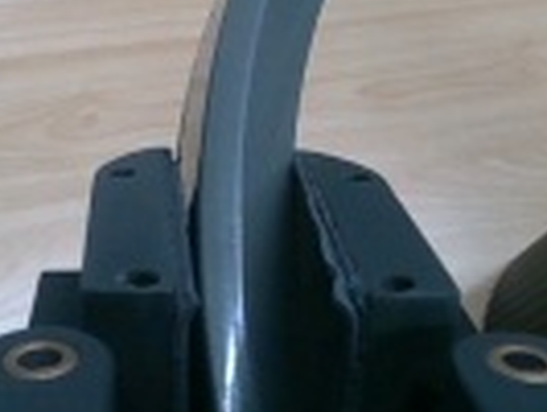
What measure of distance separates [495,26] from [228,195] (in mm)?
517

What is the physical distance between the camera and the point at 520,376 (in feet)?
0.244

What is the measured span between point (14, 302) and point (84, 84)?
0.120 meters

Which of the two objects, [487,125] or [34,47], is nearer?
[34,47]

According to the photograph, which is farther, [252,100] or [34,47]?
[34,47]

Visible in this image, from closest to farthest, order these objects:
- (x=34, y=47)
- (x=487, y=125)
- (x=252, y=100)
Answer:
(x=252, y=100) < (x=34, y=47) < (x=487, y=125)

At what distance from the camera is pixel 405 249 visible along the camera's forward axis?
0.086 meters

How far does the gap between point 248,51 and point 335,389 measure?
0.129 ft

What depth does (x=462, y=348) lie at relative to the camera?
77 mm

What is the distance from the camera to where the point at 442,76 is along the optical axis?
0.534 metres

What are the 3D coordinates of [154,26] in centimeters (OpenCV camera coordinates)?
(-6.2, -9.2, 46.2)

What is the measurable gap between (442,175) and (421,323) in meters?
0.425

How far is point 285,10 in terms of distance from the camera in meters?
0.104

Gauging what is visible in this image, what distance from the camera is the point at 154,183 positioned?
9.6 centimetres

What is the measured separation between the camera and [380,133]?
49.1 cm

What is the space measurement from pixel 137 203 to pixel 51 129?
1.080 feet

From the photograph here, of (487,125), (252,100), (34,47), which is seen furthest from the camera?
(487,125)

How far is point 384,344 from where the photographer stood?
78 mm

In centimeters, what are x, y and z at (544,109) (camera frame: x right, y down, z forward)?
(16.1, -5.7, 55.8)

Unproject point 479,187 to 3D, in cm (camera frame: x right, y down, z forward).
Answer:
(11.1, -0.9, 50.3)

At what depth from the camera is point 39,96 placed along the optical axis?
0.412m
